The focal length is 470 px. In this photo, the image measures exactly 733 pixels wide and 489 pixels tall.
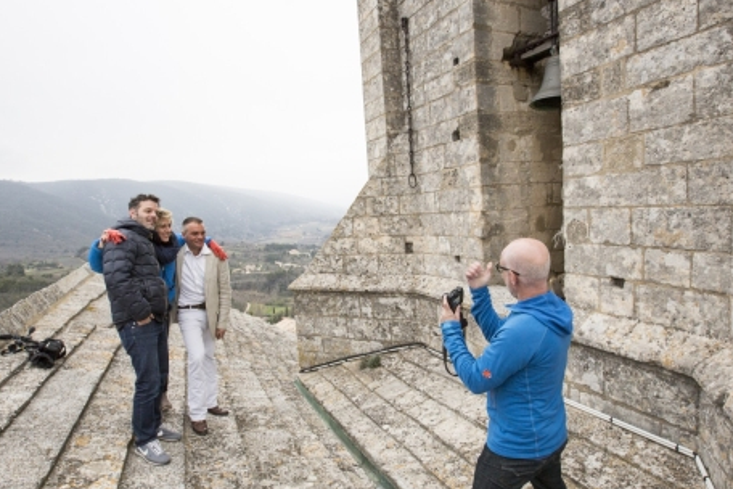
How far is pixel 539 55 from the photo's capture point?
4.44m

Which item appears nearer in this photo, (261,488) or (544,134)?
(261,488)

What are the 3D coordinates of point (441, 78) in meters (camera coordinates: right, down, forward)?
(0.79, -1.76, 4.99)

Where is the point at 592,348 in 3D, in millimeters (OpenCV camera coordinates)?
(1682, 774, 3461)

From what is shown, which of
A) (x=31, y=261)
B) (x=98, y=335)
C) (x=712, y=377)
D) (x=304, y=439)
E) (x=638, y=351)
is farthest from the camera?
(x=31, y=261)

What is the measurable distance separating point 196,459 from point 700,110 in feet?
12.8

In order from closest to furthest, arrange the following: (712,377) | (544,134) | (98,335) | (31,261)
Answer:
(712,377)
(544,134)
(98,335)
(31,261)

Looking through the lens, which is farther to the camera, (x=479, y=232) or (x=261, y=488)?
(x=479, y=232)

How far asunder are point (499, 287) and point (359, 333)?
202 cm

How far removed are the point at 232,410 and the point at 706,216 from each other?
3.99m

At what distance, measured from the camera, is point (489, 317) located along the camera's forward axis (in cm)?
224

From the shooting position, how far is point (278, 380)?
599 centimetres

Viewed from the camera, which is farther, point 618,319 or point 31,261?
point 31,261

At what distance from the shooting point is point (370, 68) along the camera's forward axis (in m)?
5.93

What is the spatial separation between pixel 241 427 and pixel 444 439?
68.1 inches

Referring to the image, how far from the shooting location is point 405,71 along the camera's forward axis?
5.58 m

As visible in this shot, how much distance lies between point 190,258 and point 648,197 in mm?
3289

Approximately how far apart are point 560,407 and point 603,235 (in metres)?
1.87

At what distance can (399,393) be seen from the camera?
4662 mm

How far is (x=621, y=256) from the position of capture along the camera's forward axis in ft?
10.8

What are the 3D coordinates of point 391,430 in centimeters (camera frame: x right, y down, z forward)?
(21, 158, 396)

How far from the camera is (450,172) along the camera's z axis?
4970mm

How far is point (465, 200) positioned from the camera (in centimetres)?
477
